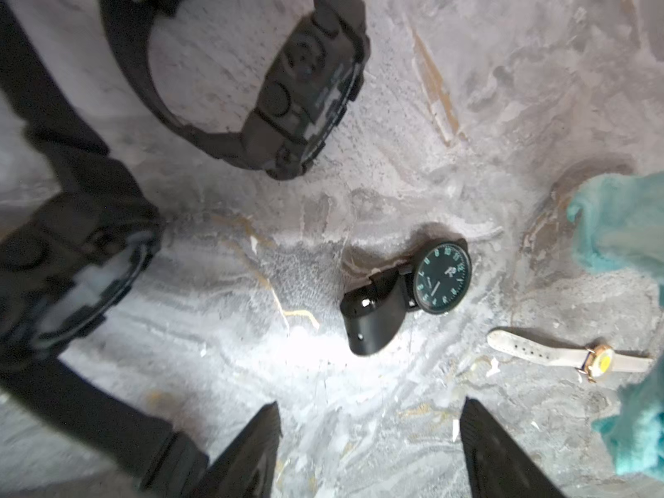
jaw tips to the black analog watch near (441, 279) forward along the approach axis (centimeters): 7
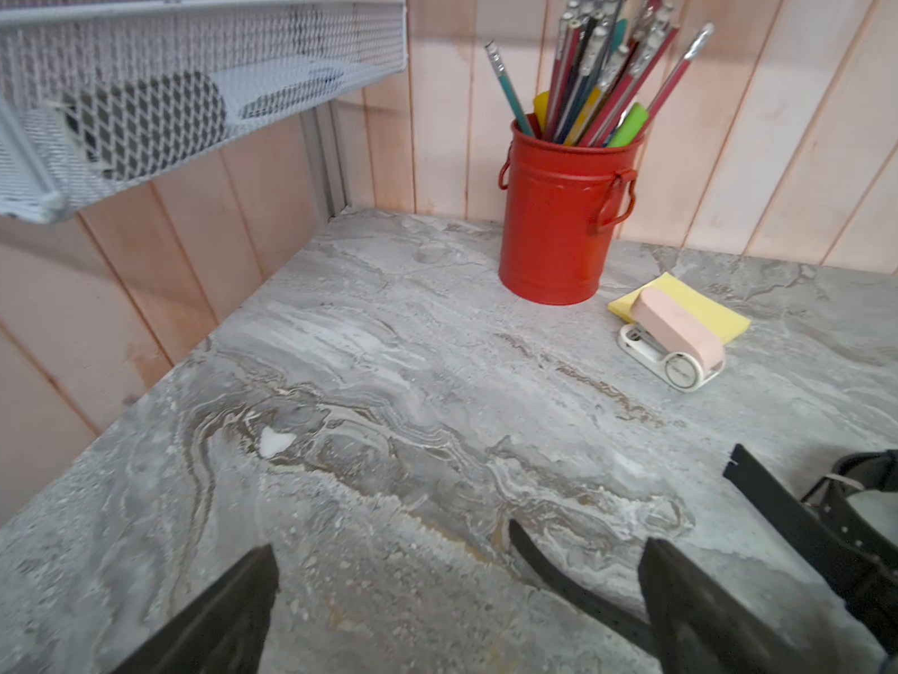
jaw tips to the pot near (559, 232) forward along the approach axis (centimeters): 21
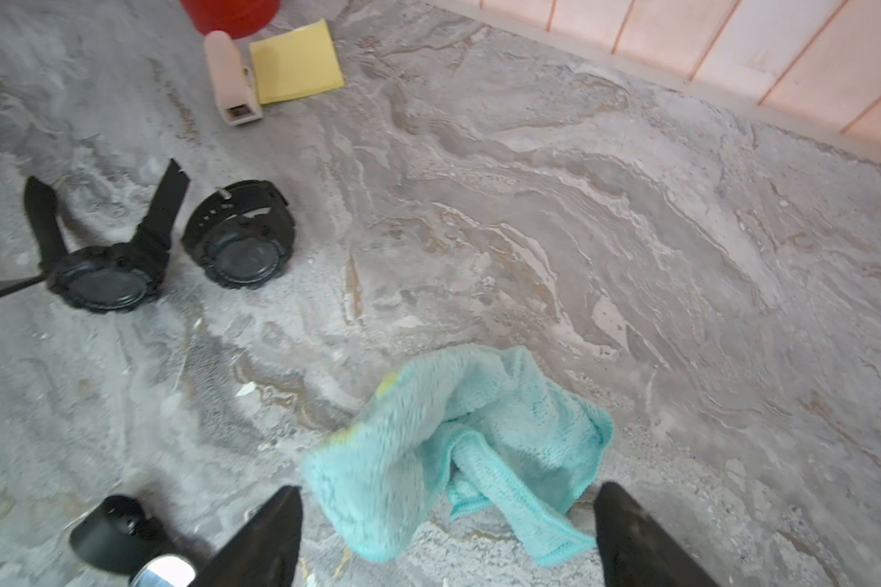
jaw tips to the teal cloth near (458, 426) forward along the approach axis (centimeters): 10
